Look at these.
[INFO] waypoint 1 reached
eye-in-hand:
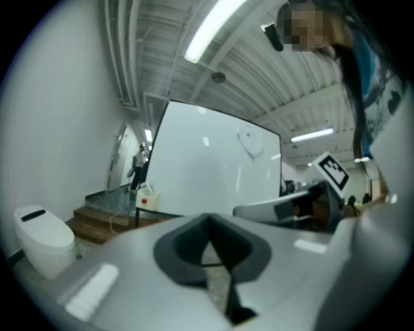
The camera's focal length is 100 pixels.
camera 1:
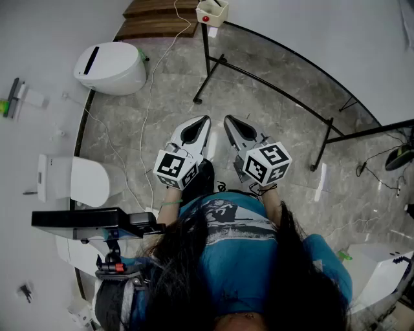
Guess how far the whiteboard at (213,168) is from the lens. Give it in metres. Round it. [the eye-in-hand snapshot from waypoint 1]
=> 0.7
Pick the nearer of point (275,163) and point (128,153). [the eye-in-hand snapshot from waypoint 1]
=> point (275,163)
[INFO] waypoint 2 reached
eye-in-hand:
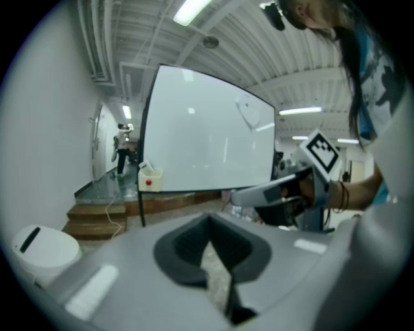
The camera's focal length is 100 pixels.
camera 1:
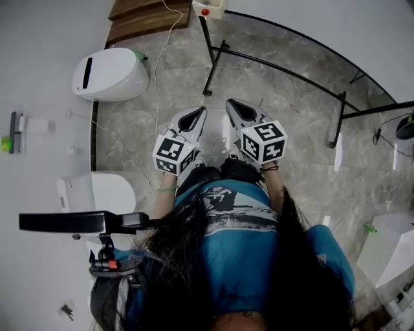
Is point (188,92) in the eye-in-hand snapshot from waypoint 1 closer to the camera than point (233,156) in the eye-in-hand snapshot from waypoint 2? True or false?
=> false
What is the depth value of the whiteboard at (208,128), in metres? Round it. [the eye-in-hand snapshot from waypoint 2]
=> 0.6
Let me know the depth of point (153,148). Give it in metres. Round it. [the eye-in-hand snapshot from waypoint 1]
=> 0.6
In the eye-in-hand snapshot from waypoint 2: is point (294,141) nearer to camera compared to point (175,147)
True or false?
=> false
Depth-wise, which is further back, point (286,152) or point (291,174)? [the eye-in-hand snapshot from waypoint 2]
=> point (286,152)
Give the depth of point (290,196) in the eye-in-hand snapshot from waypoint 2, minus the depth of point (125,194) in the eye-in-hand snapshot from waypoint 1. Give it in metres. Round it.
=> -2.2
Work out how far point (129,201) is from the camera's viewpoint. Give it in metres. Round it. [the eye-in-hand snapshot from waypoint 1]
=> 1.9
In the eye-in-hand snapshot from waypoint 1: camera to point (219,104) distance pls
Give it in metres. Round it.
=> 2.1
